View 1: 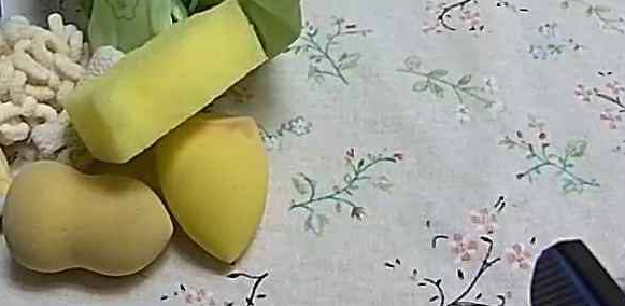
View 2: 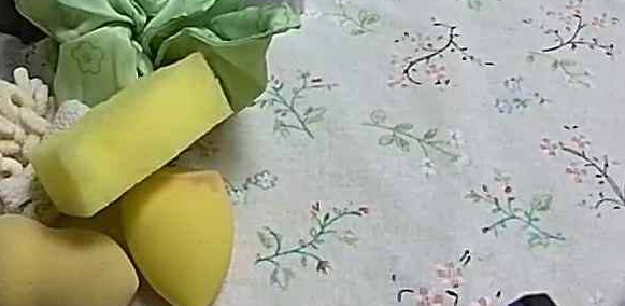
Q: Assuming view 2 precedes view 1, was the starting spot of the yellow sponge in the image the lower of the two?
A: yes
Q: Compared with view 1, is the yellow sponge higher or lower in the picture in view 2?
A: lower
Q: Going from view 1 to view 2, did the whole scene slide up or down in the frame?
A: down
